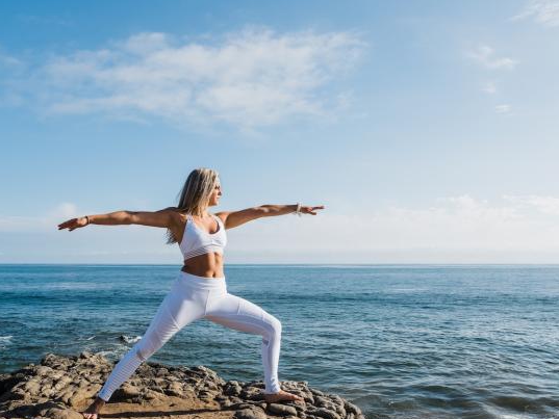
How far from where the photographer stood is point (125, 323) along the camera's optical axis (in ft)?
86.0

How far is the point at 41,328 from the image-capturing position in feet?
79.7

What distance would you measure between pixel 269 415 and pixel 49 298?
43.8 m

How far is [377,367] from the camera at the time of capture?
15386 millimetres

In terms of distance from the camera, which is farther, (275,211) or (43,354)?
(43,354)

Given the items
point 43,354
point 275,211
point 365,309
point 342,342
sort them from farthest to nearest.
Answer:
point 365,309 > point 342,342 > point 43,354 > point 275,211

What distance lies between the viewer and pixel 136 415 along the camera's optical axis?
5462mm

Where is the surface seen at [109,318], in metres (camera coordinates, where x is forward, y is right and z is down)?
(28.56, -10.78, 7.00)

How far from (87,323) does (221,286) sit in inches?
959

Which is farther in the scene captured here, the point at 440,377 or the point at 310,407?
the point at 440,377

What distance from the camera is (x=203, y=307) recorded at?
4.91 metres

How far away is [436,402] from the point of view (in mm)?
11816

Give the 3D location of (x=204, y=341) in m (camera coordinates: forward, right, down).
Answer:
(19.33, -3.19, 5.62)

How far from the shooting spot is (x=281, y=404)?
5.99 m

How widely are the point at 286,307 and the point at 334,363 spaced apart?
877 inches

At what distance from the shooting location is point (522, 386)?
45.1ft

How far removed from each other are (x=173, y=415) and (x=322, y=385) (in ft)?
26.4

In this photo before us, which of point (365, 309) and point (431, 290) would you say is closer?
point (365, 309)

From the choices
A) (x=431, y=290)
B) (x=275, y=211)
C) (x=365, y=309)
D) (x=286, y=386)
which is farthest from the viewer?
(x=431, y=290)

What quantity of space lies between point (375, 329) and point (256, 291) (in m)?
33.6

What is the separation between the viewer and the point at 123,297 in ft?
147

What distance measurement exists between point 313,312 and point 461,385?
20102 millimetres

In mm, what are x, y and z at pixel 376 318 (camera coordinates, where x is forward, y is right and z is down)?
(30004, 5918, 6955)
